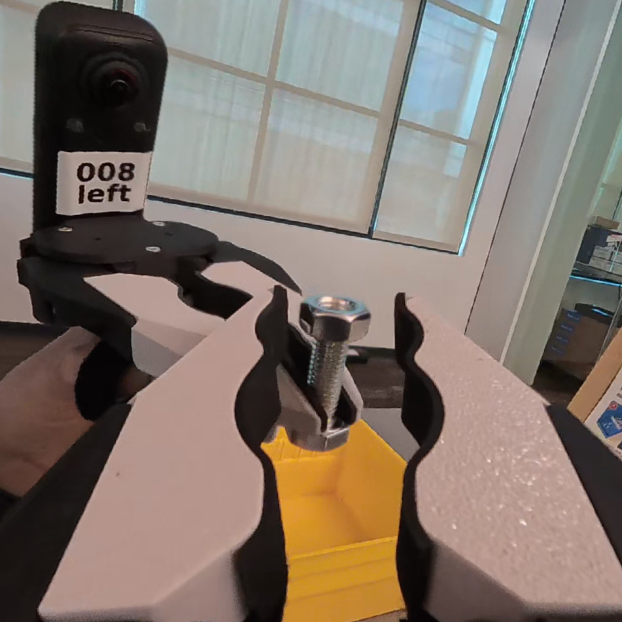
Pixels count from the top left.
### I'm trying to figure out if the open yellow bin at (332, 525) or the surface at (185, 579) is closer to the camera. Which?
The surface at (185, 579)

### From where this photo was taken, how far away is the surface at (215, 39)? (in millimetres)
Approximately 2826 mm

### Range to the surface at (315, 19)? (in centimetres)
Approximately 296.4 cm

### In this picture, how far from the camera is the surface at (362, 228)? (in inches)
Approximately 135.1 in

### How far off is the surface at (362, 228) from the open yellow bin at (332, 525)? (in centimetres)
Approximately 293.3 cm

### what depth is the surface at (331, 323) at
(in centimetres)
Approximately 13.9 cm

